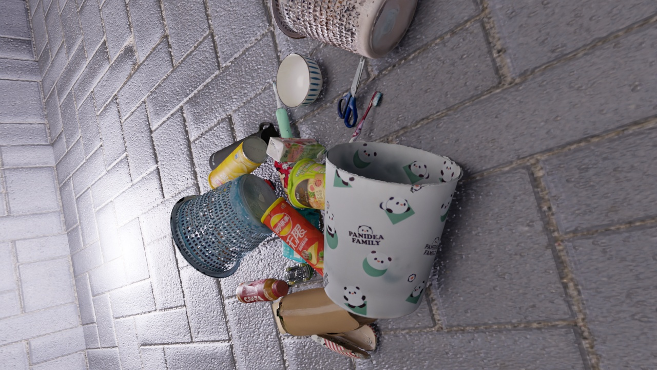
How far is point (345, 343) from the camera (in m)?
0.978
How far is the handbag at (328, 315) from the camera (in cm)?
95.5
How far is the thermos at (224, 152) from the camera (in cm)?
123.2
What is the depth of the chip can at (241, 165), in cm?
116.0
